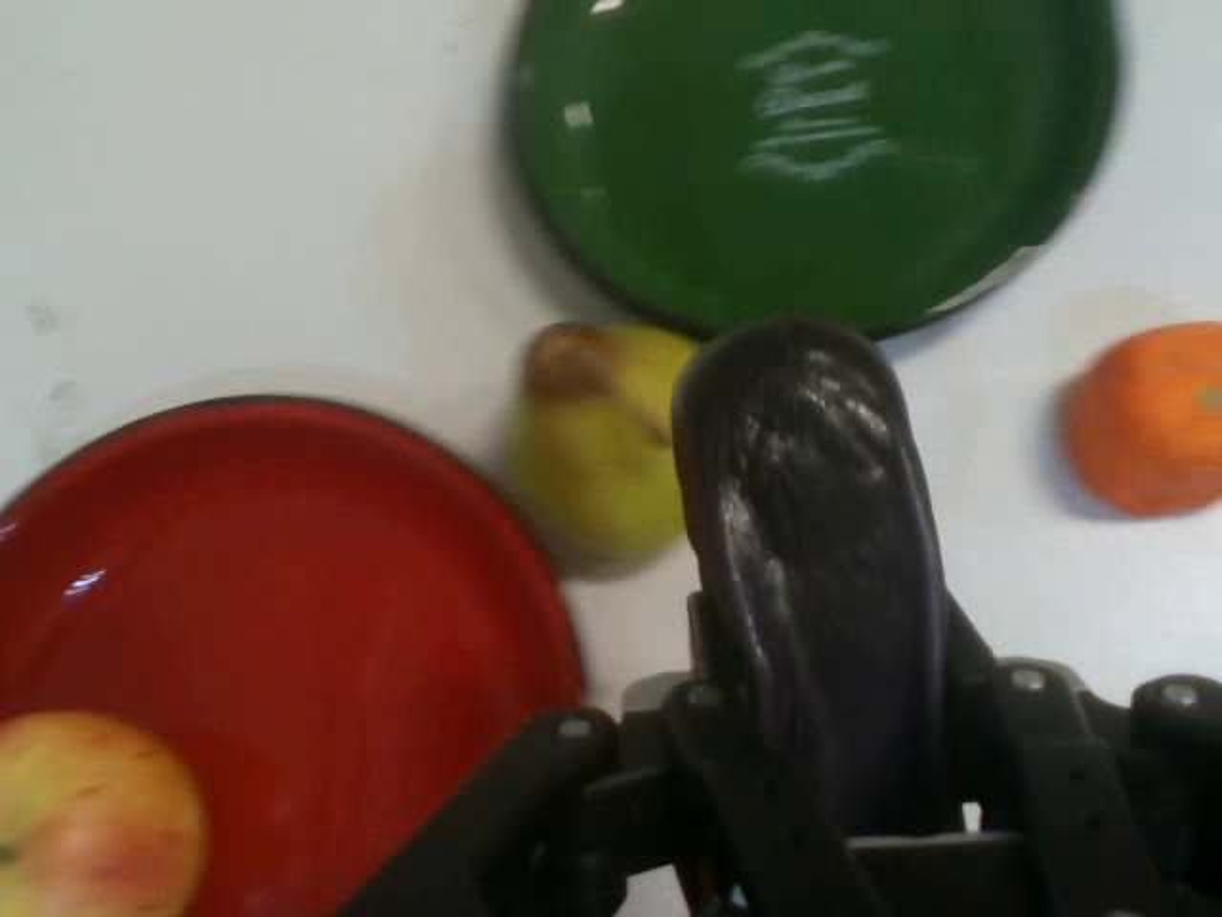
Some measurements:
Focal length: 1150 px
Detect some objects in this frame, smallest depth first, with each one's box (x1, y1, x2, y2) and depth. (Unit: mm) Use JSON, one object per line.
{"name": "red yellow apple", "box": [0, 713, 208, 917], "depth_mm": 328}
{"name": "yellow green pear", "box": [514, 323, 697, 560], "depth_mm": 338}
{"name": "red plate", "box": [0, 397, 580, 917], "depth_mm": 410}
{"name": "green plate", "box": [512, 0, 1119, 334], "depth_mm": 428}

